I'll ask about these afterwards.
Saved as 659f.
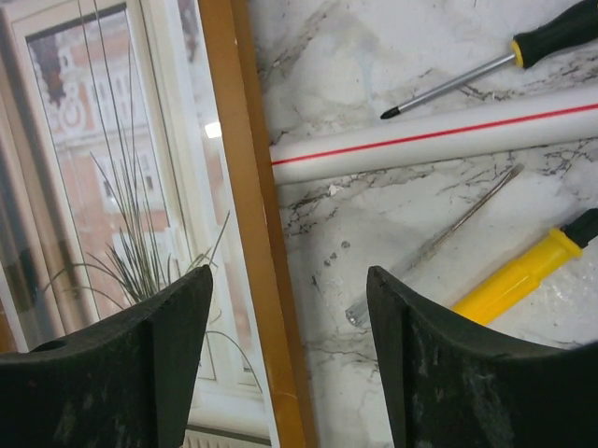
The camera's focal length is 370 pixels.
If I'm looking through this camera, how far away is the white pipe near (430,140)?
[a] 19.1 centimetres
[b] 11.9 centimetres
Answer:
a
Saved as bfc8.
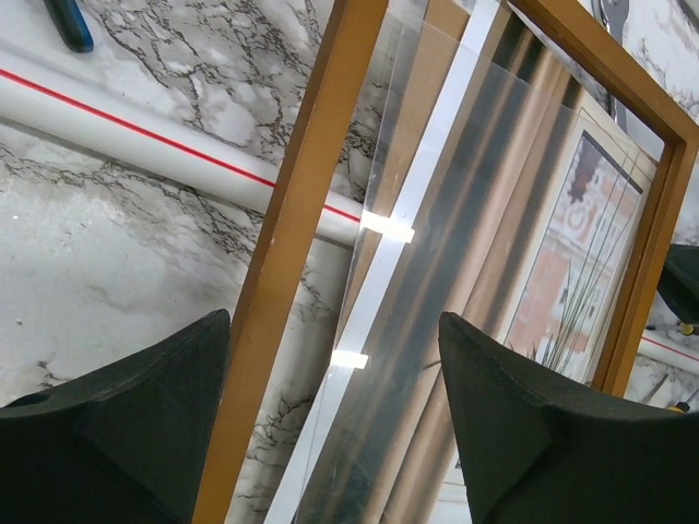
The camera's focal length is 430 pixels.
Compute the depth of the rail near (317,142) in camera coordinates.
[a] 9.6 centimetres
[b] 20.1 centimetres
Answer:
b
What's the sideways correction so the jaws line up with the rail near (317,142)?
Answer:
1.0 centimetres left
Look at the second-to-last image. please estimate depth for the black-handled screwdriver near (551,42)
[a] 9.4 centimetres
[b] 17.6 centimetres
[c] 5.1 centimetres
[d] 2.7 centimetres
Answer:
b
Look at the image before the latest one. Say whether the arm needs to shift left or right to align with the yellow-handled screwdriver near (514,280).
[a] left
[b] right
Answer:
b
